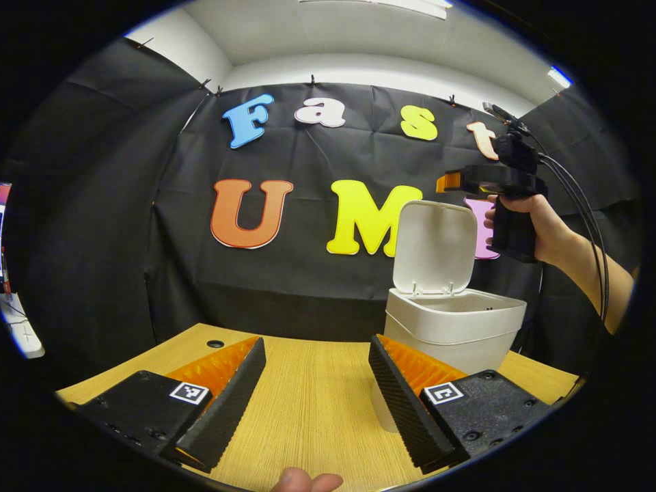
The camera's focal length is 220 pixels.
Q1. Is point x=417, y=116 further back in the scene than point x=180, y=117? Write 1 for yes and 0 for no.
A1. 1

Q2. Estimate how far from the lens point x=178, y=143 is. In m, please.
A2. Approx. 0.672 meters.

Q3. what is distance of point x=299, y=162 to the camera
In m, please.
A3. Approx. 0.791 meters.

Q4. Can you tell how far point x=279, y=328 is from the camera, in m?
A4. Approx. 0.684 meters.

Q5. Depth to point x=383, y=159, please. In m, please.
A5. Approx. 0.810 meters.

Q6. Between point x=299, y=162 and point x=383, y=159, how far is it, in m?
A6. Approx. 0.340 meters.

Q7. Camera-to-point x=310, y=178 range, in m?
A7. Approx. 0.790 meters.

